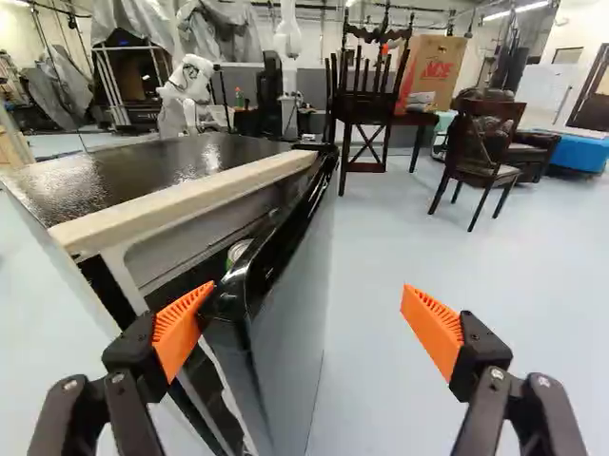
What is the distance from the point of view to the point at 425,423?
738mm

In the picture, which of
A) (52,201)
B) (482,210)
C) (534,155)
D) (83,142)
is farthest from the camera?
(83,142)

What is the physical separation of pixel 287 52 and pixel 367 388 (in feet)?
7.169

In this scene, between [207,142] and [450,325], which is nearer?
[450,325]

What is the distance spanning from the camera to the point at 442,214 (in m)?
2.056

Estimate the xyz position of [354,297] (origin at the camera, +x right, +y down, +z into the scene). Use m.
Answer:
(0.212, 0.321, 1.192)

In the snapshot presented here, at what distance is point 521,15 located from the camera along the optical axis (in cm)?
534.3

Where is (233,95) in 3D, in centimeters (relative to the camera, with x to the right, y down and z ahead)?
(-104.2, -183.3, 293.1)

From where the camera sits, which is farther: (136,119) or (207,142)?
(136,119)

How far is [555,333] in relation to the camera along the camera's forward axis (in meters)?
1.027

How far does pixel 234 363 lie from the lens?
181 mm

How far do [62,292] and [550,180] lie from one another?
192.95 inches

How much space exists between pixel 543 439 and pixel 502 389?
1.9 centimetres

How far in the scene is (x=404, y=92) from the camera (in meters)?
2.228

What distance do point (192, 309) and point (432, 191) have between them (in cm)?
280.1

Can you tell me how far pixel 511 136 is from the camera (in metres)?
1.487

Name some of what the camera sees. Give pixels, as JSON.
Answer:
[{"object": "tall cardboard box", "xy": [434, 90]}]

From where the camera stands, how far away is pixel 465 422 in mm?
83
